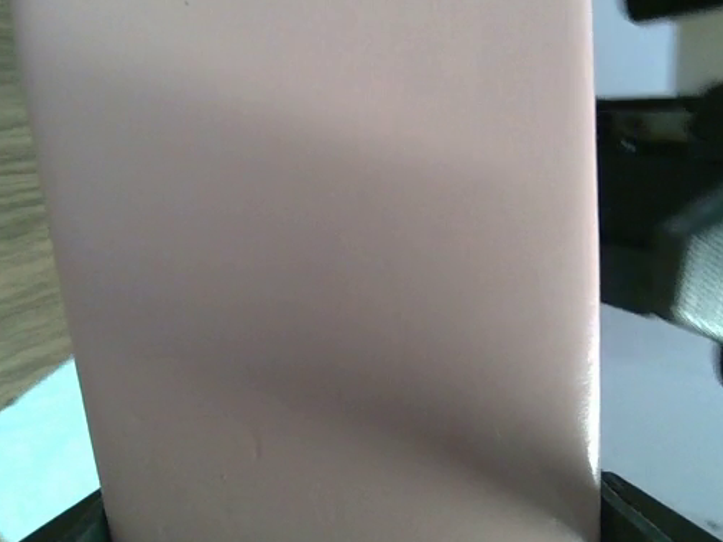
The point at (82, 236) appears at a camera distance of 0.071 m.
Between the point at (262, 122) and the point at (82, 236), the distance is 0.027 m.
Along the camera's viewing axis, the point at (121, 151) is 0.069 m out.
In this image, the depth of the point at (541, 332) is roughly 0.076 m.
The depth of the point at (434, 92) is 0.071 m.
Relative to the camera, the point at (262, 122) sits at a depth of 0.070 m.
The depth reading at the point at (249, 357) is 0.073 m.
